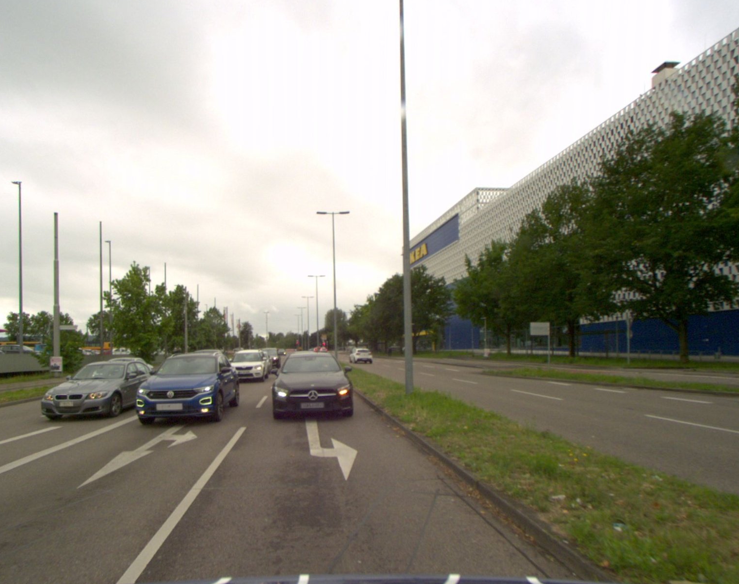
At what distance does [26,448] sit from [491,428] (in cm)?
842

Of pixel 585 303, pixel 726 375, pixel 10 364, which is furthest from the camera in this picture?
pixel 585 303

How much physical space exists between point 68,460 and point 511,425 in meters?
8.13

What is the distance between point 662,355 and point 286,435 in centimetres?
4413

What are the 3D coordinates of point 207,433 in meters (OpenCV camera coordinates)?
(-3.38, 2.90, 8.49)

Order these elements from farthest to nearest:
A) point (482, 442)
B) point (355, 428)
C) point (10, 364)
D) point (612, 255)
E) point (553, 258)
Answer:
point (553, 258), point (612, 255), point (10, 364), point (355, 428), point (482, 442)

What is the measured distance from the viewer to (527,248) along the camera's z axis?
150 feet

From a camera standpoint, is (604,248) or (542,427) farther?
(604,248)

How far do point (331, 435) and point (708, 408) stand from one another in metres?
10.3

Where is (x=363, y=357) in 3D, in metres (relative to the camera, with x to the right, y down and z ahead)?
(-0.88, 6.12, 41.36)

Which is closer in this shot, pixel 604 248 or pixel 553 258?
pixel 604 248

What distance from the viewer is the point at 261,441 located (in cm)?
766

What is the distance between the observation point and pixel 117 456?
257 inches

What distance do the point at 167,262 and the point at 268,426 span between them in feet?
146

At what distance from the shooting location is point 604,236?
3510 cm

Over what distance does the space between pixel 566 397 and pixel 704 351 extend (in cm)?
4118

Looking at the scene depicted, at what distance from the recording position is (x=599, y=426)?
9.09 meters

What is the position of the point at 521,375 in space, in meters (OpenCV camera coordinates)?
(7.55, 4.40, 23.90)

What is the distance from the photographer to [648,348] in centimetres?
5329

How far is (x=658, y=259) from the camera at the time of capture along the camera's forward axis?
1418 inches

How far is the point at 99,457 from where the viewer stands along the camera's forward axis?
6.40m

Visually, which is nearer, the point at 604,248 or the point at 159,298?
the point at 604,248

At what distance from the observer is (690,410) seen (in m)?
11.8
